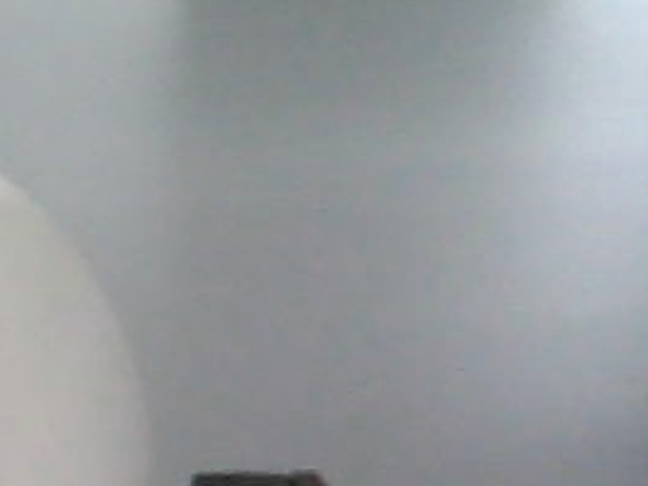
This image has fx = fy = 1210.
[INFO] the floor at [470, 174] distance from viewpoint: 1.76 metres.
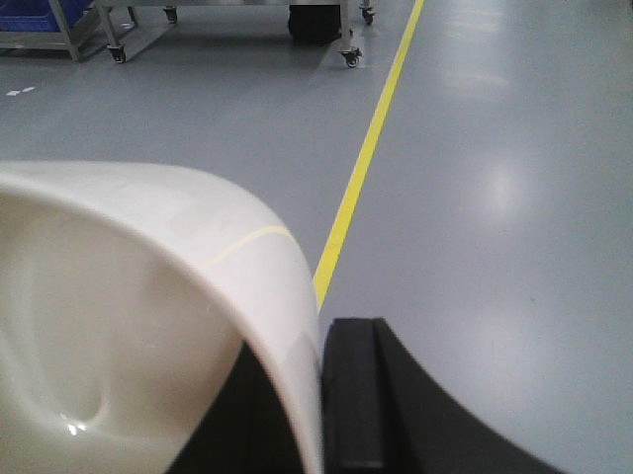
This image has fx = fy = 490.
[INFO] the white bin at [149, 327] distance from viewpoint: 0.15 metres.
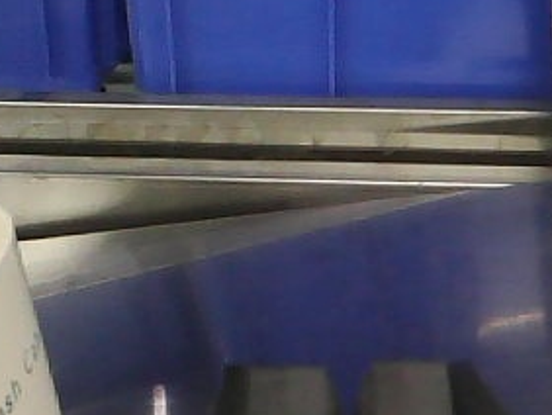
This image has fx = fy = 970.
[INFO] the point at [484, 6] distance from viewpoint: 0.56 metres.
